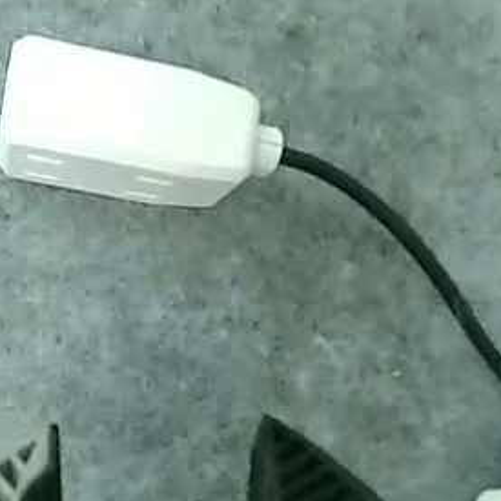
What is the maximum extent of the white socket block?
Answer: 0.057 m
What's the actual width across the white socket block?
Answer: 0.030 m
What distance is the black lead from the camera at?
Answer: 0.185 m
